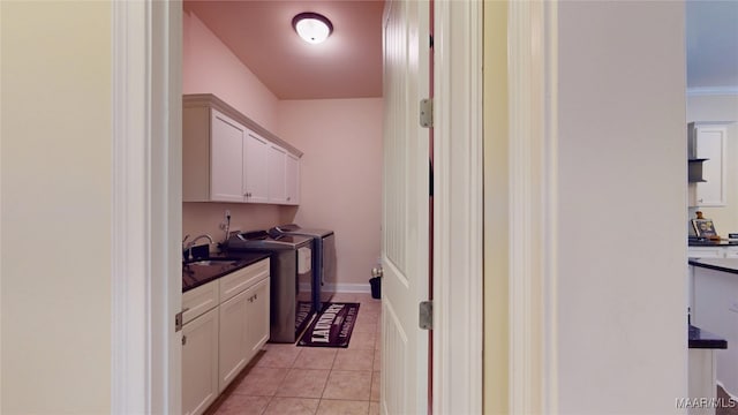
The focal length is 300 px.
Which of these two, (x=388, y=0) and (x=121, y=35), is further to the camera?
(x=388, y=0)

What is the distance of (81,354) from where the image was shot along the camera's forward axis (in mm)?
825

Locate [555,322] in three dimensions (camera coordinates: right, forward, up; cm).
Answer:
(30, 48, -18)

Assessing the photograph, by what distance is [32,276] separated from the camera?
0.84 m

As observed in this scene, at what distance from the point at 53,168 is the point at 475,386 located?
4.10ft

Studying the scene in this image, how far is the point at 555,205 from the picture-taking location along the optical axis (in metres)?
0.49

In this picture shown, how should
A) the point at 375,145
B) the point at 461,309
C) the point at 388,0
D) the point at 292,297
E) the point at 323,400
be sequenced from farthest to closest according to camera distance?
the point at 375,145, the point at 292,297, the point at 323,400, the point at 388,0, the point at 461,309

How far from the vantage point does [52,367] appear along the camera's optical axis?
839 millimetres

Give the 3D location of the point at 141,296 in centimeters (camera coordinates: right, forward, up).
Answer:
(-60, 80, -23)

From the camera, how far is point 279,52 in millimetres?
3070

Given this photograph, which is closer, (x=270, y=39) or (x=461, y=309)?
(x=461, y=309)

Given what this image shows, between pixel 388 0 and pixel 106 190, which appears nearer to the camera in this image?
pixel 106 190

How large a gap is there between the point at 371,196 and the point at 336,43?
2131 mm

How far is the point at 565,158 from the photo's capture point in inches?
18.8

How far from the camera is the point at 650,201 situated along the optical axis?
1.53ft

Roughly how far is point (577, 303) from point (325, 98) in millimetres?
4435

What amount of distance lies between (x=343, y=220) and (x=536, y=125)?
4.08 meters

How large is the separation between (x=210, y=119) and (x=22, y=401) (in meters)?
1.78

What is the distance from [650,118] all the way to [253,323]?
8.10 feet

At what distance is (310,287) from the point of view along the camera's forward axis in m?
3.27

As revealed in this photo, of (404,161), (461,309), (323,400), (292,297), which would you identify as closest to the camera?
(461,309)

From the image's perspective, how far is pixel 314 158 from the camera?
4551 mm

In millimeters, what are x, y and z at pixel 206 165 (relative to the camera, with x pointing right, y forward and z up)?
(-1167, 2195, 303)
